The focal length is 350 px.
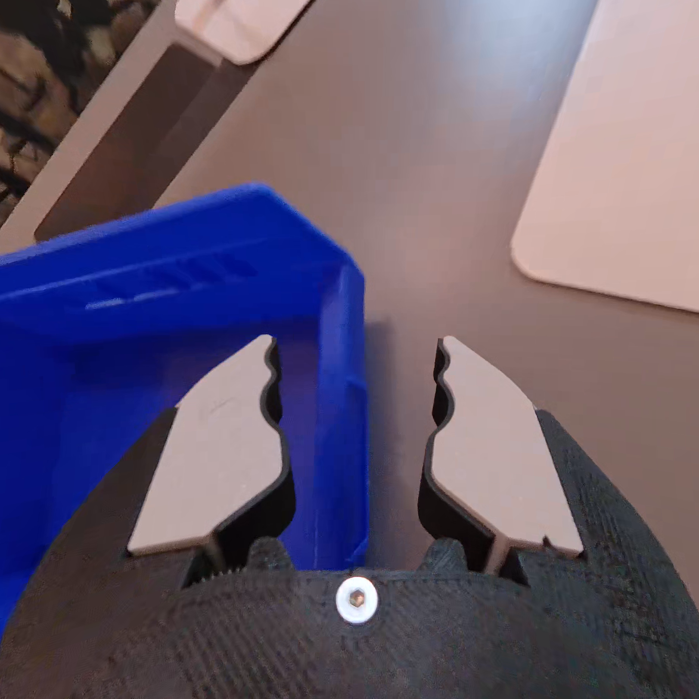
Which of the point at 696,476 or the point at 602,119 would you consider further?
the point at 602,119

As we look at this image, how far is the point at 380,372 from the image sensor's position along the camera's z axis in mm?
207

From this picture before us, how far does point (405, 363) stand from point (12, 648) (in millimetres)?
177

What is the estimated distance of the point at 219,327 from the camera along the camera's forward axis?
10.21 inches

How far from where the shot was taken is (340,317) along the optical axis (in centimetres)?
16.6

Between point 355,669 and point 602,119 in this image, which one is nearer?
point 355,669

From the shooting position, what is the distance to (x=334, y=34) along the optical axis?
0.284 meters

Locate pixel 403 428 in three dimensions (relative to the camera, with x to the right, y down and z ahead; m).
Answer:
(0.032, 0.046, 0.194)

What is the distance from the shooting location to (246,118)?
30.3cm

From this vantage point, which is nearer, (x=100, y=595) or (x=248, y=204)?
(x=100, y=595)

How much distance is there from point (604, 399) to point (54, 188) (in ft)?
1.768

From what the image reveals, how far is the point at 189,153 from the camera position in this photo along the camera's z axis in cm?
32.2

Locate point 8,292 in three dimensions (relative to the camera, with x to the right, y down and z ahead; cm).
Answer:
(-21.4, -3.5, 22.8)

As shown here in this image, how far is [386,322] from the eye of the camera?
0.699 feet

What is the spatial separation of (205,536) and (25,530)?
326 millimetres

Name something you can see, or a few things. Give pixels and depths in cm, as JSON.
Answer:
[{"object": "blue plastic bin", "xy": [133, 244], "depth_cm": 17.5}, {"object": "dark table", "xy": [393, 173], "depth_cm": 23.5}]

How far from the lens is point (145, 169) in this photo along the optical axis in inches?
13.44

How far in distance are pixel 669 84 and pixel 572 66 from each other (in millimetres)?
51
